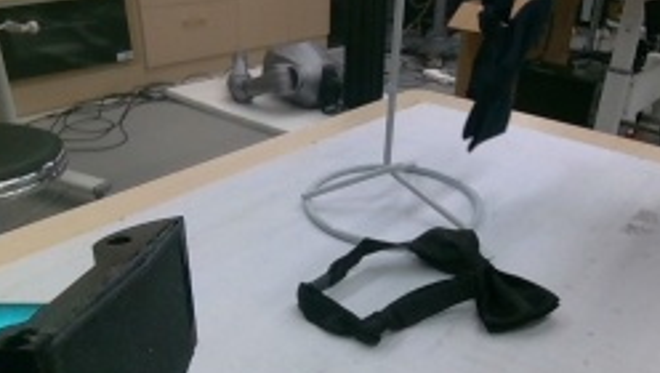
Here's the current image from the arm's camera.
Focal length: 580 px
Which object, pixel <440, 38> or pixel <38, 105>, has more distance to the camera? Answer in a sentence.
Of pixel <440, 38> and pixel <38, 105>, the one sitting further away is pixel <440, 38>.

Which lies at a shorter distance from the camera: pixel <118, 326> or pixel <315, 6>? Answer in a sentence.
Depth-wise, of pixel <118, 326> and pixel <315, 6>, the nearer is pixel <118, 326>.

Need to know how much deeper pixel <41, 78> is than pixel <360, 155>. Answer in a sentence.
How much farther pixel <41, 78> is than pixel <360, 155> from the camera: 2.02 m.

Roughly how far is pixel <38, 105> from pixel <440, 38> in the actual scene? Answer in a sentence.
The real-world distance between pixel <38, 105> and pixel <440, 38> is approximately 2.20 m.

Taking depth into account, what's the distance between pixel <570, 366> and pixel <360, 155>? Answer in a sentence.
In the real scene, pixel <570, 366> and pixel <360, 155> are separated by 0.29 m, point to point.

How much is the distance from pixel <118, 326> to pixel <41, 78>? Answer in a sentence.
The Euclidean distance from pixel <118, 326> to pixel <41, 78> measures 2.79 m.

